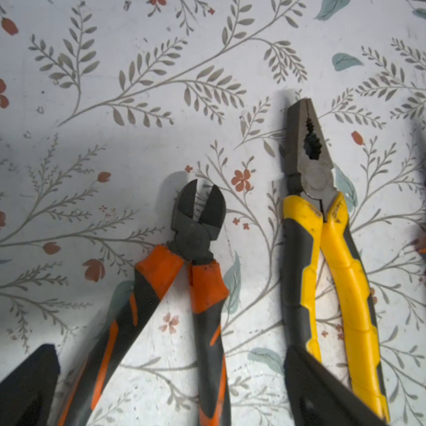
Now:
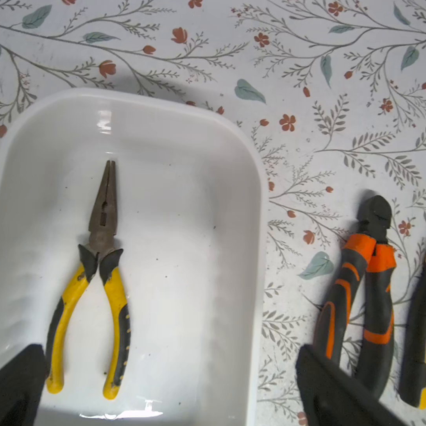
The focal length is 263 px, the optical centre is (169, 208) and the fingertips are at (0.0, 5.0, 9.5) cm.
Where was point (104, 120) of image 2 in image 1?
out of view
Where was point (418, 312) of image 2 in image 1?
[289, 303]
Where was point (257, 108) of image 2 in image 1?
out of view
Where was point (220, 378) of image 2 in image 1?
out of view
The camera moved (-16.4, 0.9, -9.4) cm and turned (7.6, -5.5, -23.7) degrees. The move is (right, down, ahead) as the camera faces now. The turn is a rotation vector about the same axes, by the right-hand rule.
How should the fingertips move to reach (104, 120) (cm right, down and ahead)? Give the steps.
Match in image 1: out of view, so can't triangulate
Depth by eye ≈ 19.3 cm
Right of the camera ≈ -4.7 cm
Down from the camera ≈ -6.0 cm
From the fingertips = (right, down, depth) - fingertips = (-4.7, -6.0, 19.3) - (0.0, 5.0, 9.5) = (-4.7, -11.0, 9.8) cm
Between the fingers? no
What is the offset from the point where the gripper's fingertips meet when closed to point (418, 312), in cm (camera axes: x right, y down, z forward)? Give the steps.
Match in image 1: (289, 303)
Lens distortion: small
With the camera's turn undone = (289, 303) rotated by (-7.6, 5.5, 23.7) degrees = (268, 401)
Shift in x = 268 - 418 = -150 px
Pixels from centre = 268 - 169 = 99 px
Depth = (focal length * move right - pixels from centre * move ahead) / shift = (263 * (-16.4) - 99 * (-9.4)) / (-150) = (-4313.2 - (-930.6)) / (-150) = -3382.6 / (-150) = 22.6 cm
Right of the camera ≈ 21.5 cm
Down from the camera ≈ 8.3 cm
From the fingertips = (right, down, depth) - fingertips = (21.5, 8.3, 22.6) - (0.0, 5.0, 9.5) = (21.5, 3.3, 13.1) cm
Between the fingers? no
